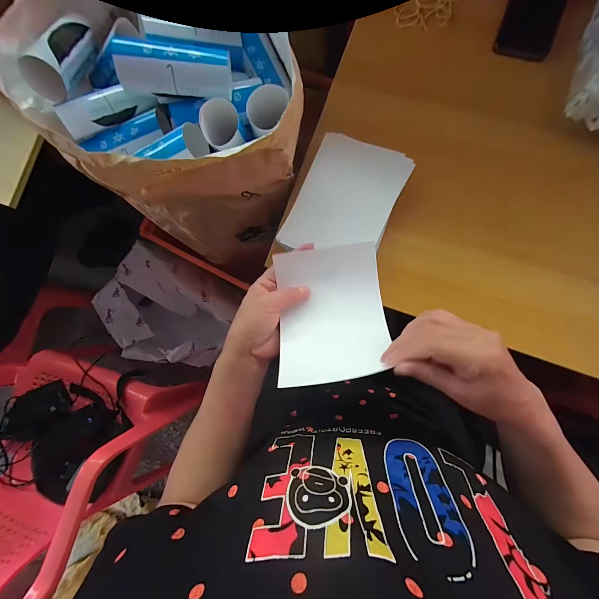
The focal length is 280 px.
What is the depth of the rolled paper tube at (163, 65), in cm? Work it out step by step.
Opposite edges: (113, 64), (232, 76)
True size: about 13.6 cm
Size in the image = sqrt((232 - 113)^2 + (76 - 64)^2) = 120 px
Depth = focal length * true size / size in the image = 280 * 13.6 / 120 = 31.7 cm
